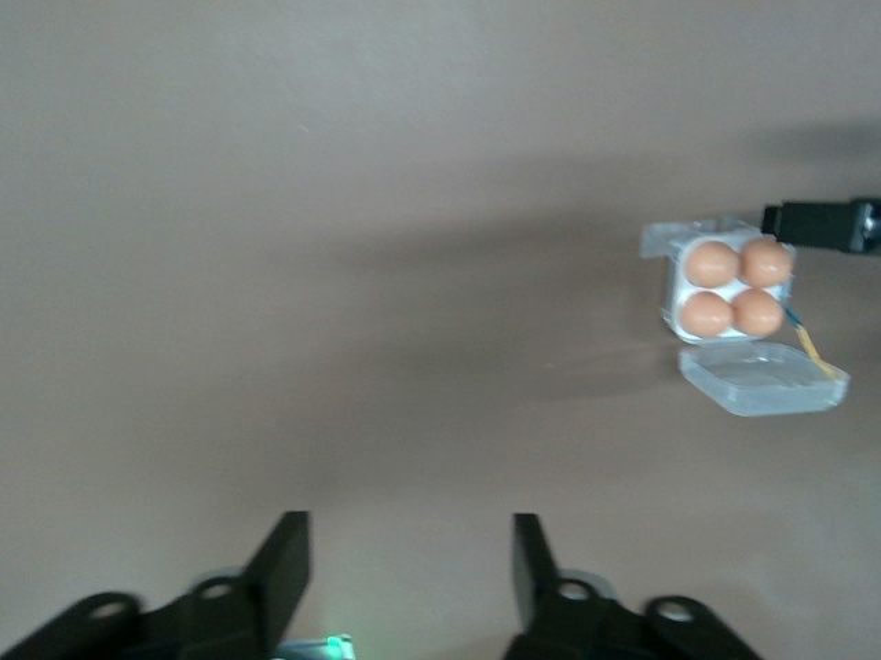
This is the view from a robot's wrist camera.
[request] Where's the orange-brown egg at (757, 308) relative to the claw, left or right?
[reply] right
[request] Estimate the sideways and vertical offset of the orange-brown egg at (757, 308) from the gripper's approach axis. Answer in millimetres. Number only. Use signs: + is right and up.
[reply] [285, 59]
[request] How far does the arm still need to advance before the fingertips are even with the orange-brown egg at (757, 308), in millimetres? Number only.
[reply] 309
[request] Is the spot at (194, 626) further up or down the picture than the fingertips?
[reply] down
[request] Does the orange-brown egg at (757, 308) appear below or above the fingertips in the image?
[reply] above
